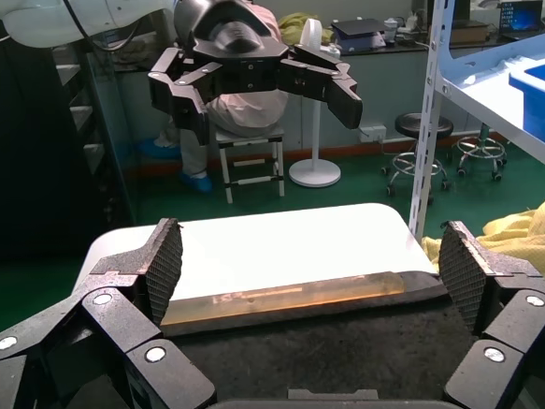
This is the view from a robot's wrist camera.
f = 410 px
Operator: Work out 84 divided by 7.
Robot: 12
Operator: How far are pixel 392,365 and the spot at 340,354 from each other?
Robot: 6.2 centimeters
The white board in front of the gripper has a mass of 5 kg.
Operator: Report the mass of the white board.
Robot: The white board has a mass of 5 kg.
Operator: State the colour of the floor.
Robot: The floor is green.
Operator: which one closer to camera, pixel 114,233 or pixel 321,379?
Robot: Pixel 321,379
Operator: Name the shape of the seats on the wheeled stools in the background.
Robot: Round
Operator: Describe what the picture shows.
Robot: Black gripper jaws frame a white board with a translucent strip along its near edge, while another robot gripper hangs above and a seated person and stools are visible in the background.
